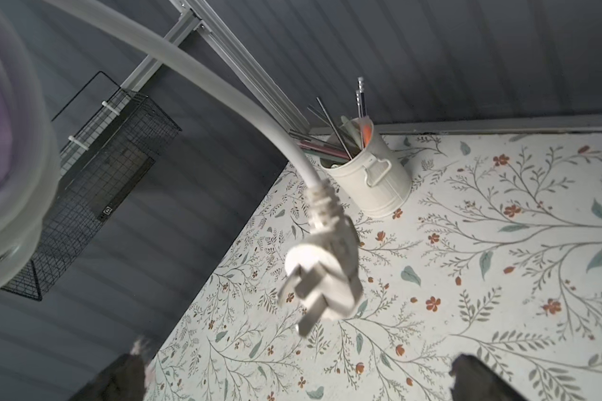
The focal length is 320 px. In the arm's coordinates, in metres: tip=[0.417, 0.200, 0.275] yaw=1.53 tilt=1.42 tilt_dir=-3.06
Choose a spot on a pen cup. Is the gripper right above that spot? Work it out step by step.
Pen cup: at (373, 177)
Where the gripper would land: below the image
Offset right in the image ≈ -0.019 m
Offset up in the image ≈ 0.312 m
Image right, in the arm's axes = (cos(yaw), sin(yaw)) = (cos(1.53), sin(1.53)) = (0.041, 0.999)
Image up, in the arm's axes = (-sin(yaw), cos(yaw)) = (-0.999, 0.041)
Move = offset right × image right + offset up × image up = -0.019 × (0.041, 0.999) + 0.312 × (-0.999, 0.041) = (-0.312, -0.006) m
Target = tip + move = (0.417, 0.200) + (-0.312, -0.006) = (0.105, 0.194) m
Length of the move = √((-0.312)² + (-0.006)²) = 0.312 m
Lined up (within 0.02 m)? 0.312 ≥ 0.02, so no
